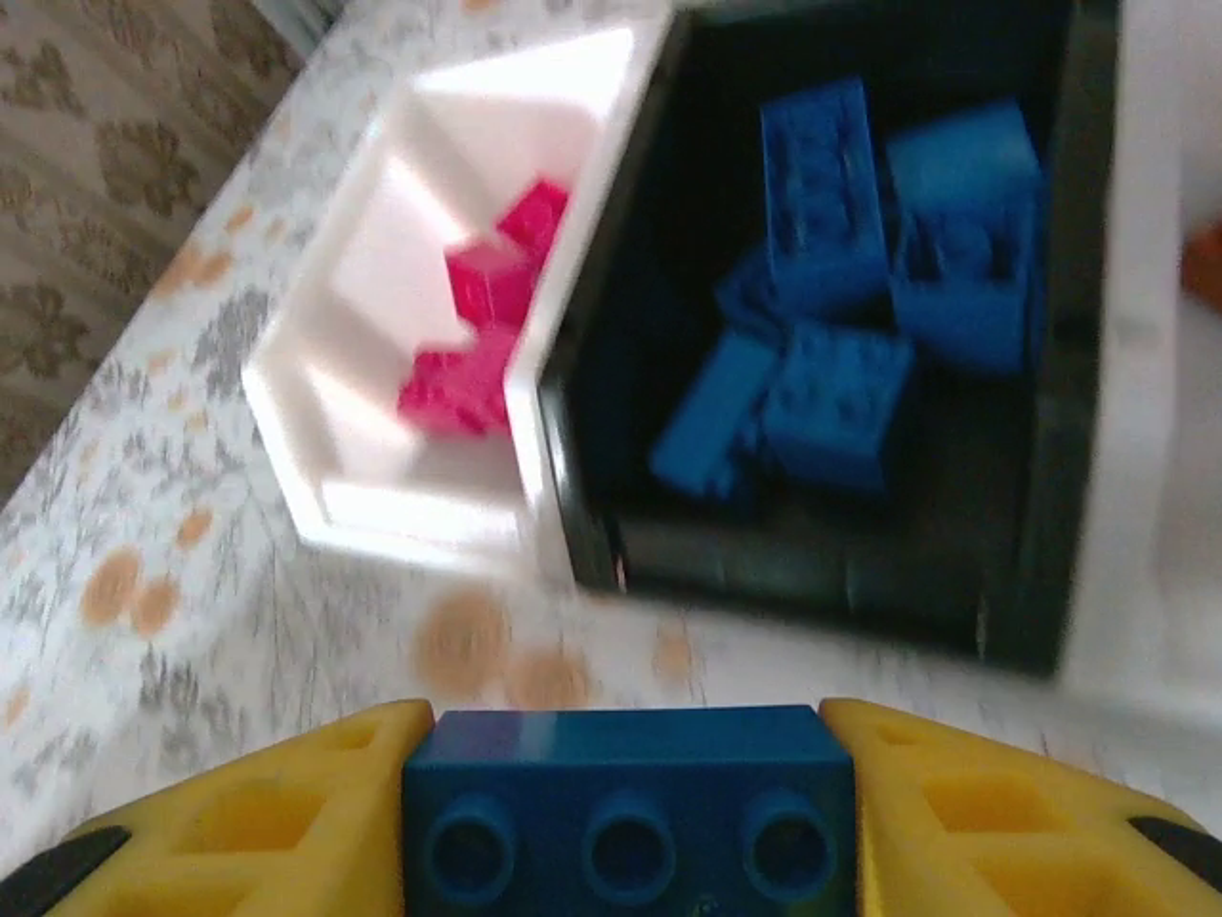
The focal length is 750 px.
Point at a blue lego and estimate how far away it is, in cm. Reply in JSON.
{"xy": [627, 793], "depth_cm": 7.3}
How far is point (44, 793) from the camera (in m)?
0.316
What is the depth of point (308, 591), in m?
0.302
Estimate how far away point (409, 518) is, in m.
0.242
